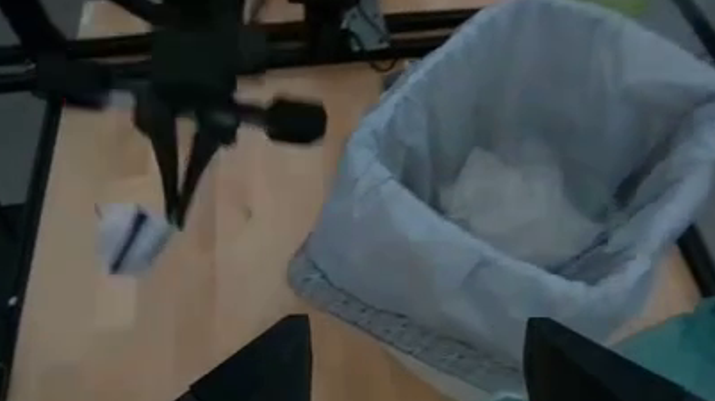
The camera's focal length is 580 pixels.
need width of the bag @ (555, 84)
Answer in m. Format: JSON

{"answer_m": 0.185}

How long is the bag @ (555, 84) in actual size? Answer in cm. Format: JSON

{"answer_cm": 28.4}

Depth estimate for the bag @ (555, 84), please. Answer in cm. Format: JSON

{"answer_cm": 44.6}

